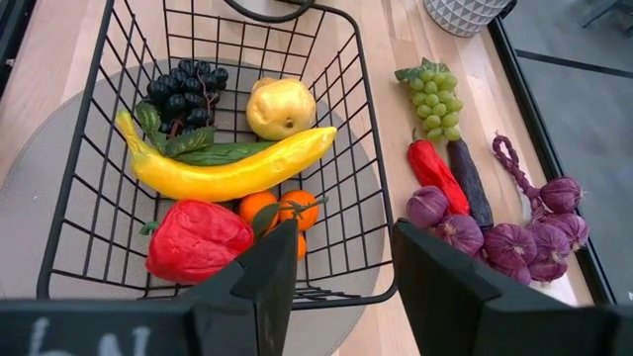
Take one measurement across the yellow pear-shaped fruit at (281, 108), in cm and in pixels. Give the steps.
Real size ≈ 7.6 cm
Edge pixels: (245, 108), (316, 108)
Apparent size = 316 - 245 = 71 px
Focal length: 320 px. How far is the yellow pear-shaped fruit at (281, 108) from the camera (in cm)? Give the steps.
Depth = focal length × real size / apparent size = 320 × 7.6 / 71 = 34.3 cm
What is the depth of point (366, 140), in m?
0.43
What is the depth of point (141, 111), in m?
0.27
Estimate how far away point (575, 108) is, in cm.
222.1
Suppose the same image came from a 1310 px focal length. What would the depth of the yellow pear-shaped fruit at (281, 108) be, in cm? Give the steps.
Depth = focal length × real size / apparent size = 1310 × 7.6 / 71 = 140.2 cm
